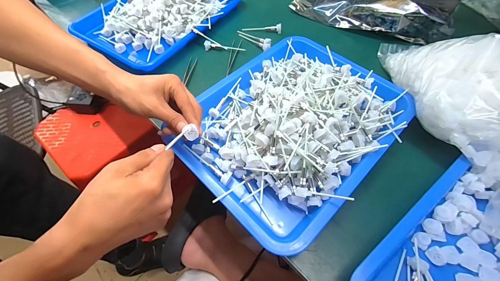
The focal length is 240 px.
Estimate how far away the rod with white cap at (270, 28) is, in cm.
52.5
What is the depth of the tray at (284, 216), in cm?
35.9
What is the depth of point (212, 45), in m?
0.484
